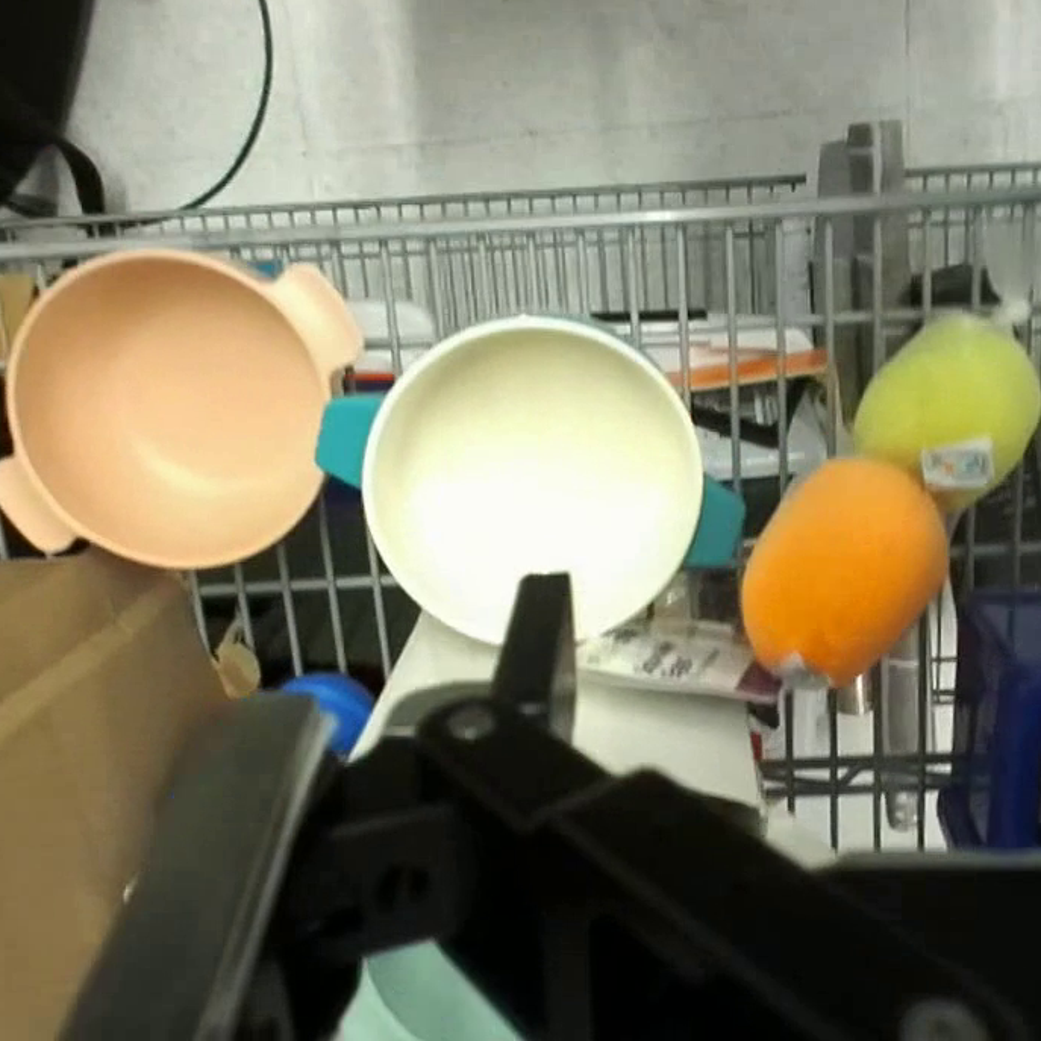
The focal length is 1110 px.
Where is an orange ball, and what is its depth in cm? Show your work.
Location: (847, 558)
Edges: (762, 664), (916, 481)
Size in the image = sqrt((916 - 762)^2 + (664 - 481)^2) = 239 px
Physical size: about 8.2 cm
Distance = focal length * physical size / size in the image = 1110 * 8.2 / 239 = 38.1 cm
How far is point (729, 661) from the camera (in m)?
0.40
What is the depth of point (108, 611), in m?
0.43
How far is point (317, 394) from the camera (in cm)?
42.8
